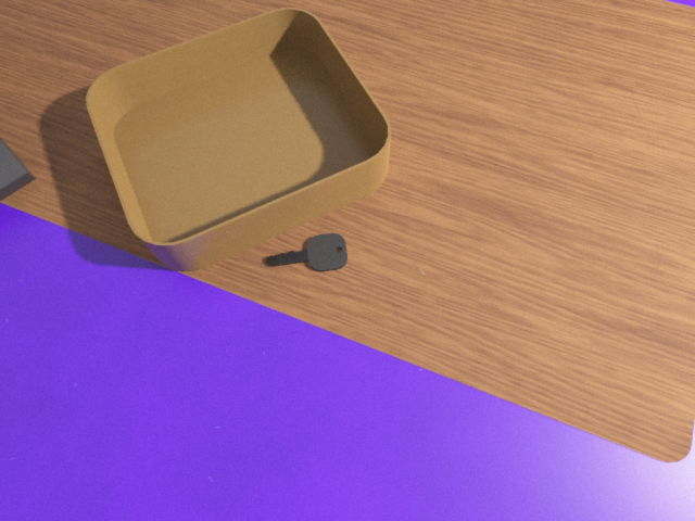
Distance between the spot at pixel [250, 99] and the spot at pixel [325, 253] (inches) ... 5
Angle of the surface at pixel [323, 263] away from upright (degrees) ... 89
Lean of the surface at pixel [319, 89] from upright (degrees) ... 90
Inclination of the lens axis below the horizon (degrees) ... 66
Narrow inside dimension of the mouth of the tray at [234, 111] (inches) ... 5
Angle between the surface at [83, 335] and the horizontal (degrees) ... 0
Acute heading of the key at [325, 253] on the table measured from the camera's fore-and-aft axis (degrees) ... 85
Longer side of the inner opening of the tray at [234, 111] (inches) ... 6
